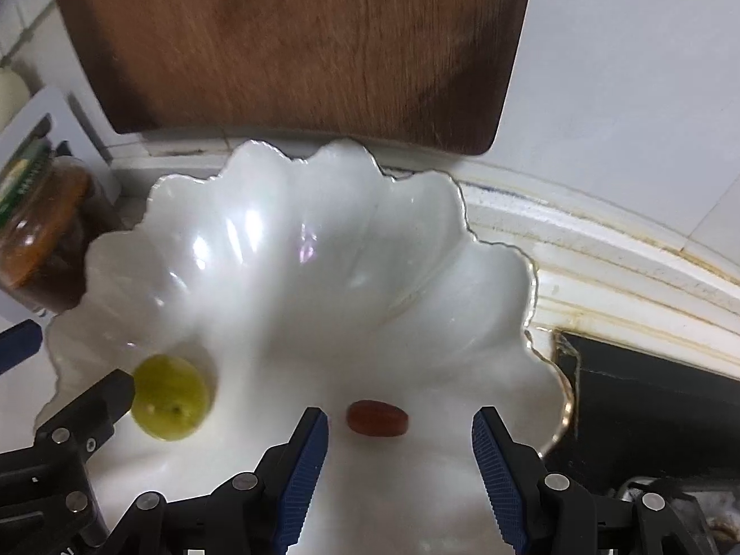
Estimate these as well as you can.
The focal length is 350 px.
The overall length of the small reddish-brown oval fruit works out to 3 cm.
The small reddish-brown oval fruit is roughly 2 cm across.
Of the white scalloped bowl and the small reddish-brown oval fruit, the camera is farther from the white scalloped bowl.
